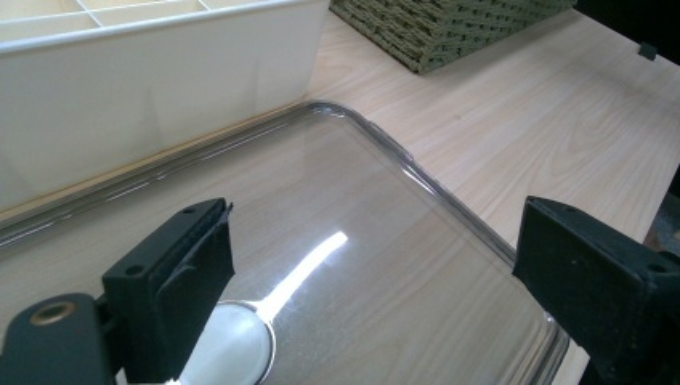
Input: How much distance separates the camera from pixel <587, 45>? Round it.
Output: 42cm
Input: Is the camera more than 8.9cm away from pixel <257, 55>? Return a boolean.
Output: true
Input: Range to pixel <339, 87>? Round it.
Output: 26cm
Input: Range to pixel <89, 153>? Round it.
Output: 16cm
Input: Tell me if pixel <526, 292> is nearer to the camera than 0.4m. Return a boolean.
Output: true
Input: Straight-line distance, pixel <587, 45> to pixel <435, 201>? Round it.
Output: 37cm
